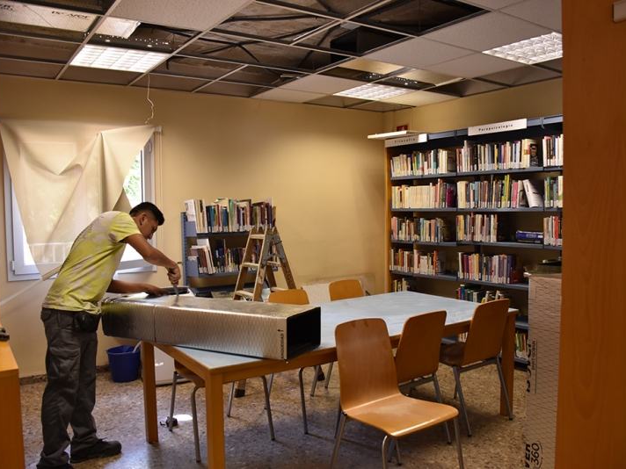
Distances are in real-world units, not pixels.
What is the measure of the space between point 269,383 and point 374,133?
359 centimetres

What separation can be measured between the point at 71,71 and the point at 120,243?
2.34 meters

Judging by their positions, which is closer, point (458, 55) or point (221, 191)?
point (458, 55)

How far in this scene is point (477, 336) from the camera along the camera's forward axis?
11.2 ft

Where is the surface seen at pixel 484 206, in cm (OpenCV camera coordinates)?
(168, -27, 512)

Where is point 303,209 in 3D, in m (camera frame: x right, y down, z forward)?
(-0.11, -0.29, 5.96)

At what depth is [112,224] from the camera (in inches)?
117

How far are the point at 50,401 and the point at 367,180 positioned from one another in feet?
14.9

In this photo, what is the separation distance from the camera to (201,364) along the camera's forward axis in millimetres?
2442

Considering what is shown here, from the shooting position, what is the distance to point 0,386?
2179 millimetres

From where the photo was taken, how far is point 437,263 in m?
5.66

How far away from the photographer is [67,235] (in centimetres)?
452

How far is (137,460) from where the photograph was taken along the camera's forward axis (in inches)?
124

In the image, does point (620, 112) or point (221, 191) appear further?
point (221, 191)

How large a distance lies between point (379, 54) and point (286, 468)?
3003 millimetres

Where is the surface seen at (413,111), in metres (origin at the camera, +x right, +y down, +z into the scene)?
(1.21, -1.48, 6.30)

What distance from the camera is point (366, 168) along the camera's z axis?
21.4 feet

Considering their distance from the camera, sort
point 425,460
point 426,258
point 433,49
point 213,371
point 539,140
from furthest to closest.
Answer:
point 426,258
point 539,140
point 433,49
point 425,460
point 213,371

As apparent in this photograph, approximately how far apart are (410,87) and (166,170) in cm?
253

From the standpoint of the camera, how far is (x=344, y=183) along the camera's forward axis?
6.29 meters

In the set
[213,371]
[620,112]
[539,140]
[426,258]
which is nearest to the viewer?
[620,112]

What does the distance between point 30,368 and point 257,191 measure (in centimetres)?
269

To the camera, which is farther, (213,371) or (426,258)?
(426,258)
